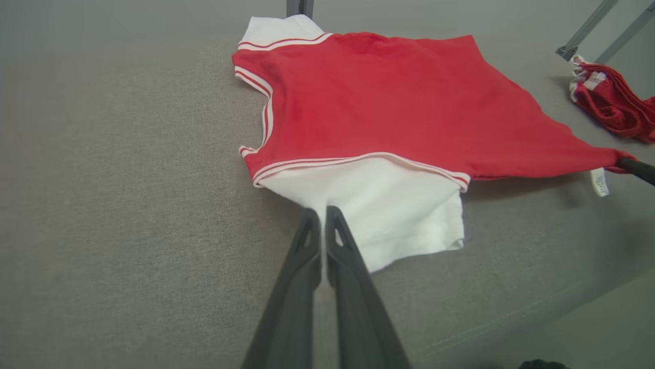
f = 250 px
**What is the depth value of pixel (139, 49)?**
344 mm

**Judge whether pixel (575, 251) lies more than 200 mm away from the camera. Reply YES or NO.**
YES

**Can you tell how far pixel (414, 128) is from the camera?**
279 mm

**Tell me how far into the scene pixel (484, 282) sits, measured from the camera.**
231 mm

